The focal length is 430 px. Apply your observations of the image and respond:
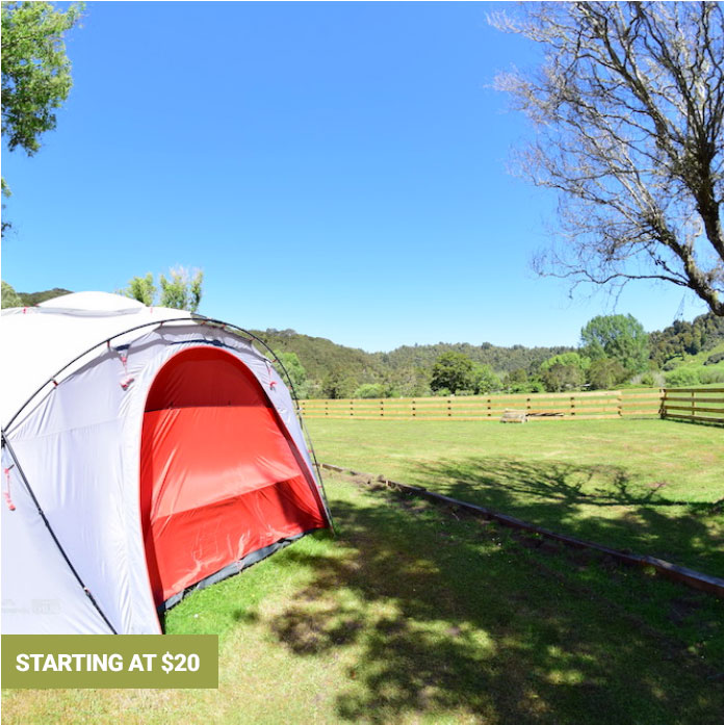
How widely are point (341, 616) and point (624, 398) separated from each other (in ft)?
53.3

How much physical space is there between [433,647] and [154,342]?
299 centimetres

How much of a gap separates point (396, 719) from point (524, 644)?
3.44 ft

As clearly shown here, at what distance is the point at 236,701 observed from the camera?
2.38 metres

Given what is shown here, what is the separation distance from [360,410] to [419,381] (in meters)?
38.4

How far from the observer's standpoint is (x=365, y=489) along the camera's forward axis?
261 inches

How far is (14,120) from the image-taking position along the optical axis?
36.8 ft

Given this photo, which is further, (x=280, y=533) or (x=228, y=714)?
(x=280, y=533)

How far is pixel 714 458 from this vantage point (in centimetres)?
804

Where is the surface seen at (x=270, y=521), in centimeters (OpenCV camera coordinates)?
(-93, 163, 438)

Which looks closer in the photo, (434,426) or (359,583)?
(359,583)

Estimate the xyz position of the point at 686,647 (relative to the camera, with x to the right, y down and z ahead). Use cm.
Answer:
(204, 179, 269)

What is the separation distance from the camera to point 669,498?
19.0 ft

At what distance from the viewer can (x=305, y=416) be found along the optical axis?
78.9 ft

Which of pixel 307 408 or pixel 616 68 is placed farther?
pixel 307 408

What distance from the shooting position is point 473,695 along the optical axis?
234cm

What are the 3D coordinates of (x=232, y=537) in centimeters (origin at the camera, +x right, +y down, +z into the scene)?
(-121, 164, 400)

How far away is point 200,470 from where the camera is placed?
396cm

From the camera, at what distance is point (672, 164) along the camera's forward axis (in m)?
4.20

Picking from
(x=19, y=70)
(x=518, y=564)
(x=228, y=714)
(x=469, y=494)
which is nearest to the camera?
(x=228, y=714)

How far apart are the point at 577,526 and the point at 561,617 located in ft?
6.73

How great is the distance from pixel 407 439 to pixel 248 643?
1035 cm

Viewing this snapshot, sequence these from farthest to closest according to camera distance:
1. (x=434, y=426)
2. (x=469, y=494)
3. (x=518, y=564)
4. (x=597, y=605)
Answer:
(x=434, y=426), (x=469, y=494), (x=518, y=564), (x=597, y=605)
